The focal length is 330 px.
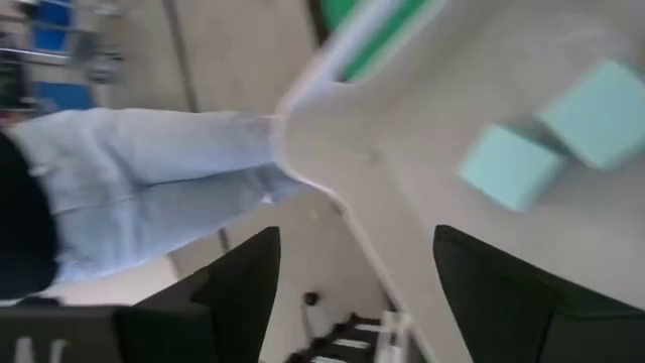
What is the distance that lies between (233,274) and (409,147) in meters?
0.15

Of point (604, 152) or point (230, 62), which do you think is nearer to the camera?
point (604, 152)

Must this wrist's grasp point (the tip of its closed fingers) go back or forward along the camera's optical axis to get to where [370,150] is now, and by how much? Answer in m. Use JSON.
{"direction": "forward", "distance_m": 0.086}

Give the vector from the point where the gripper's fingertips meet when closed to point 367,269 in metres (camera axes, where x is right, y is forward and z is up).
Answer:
(0.147, 1.069, -0.293)

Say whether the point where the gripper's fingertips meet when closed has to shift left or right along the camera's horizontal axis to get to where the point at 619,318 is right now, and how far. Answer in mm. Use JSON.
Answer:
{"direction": "right", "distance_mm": 32}

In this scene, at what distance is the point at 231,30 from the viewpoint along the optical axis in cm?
156.3

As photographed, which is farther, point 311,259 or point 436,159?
point 311,259

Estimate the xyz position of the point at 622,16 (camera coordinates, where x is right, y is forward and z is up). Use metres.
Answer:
(0.123, 0.134, 0.069)

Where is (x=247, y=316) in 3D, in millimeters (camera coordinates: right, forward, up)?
(-17, 73, -30)

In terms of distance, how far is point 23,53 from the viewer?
99.11 inches

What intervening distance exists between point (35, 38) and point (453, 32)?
3432mm

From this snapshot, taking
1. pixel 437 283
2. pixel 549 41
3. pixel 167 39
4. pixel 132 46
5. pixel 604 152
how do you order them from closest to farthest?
1. pixel 604 152
2. pixel 549 41
3. pixel 437 283
4. pixel 167 39
5. pixel 132 46

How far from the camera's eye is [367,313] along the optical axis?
1.20 m

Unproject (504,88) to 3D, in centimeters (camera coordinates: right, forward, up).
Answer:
(9.3, 16.6, 4.9)

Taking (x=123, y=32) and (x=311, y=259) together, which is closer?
(x=311, y=259)

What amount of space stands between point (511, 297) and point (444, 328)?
0.484 ft

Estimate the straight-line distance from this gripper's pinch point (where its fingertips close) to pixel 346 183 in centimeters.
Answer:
6.9

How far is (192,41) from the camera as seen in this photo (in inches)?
71.13

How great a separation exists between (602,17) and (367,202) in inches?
5.21

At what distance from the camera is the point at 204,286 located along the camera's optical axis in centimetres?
6.4

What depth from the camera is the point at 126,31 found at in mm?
2411

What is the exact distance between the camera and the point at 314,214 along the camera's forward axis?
4.358 ft

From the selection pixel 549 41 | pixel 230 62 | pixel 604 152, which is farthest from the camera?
pixel 230 62

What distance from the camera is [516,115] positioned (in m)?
0.16

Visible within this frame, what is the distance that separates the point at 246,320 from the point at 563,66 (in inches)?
6.75

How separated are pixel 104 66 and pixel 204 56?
1.49m

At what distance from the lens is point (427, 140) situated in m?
0.20
